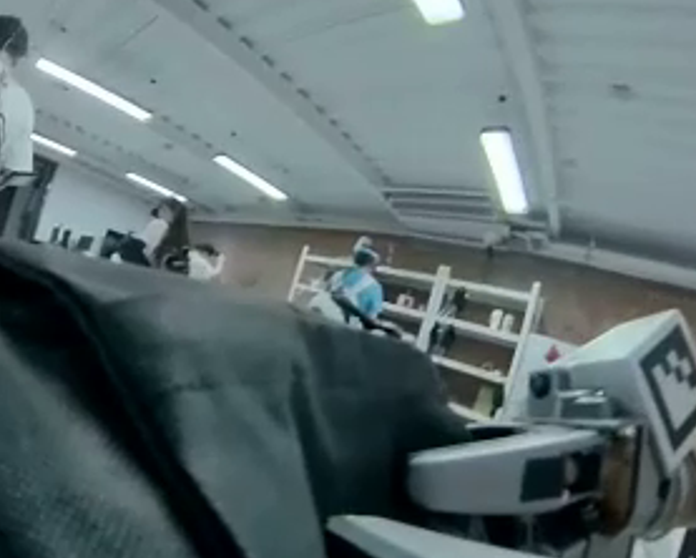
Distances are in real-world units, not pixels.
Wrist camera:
The vector from the spot at (292, 38) to the spot at (312, 179) has a length of 2.59 meters.
A straight line from the spot at (440, 217) to the spot at (320, 164) would be 1.54 meters long.
When the spot at (440, 217) and the spot at (285, 31) are compared by distance to the camera, the closer is the spot at (285, 31).
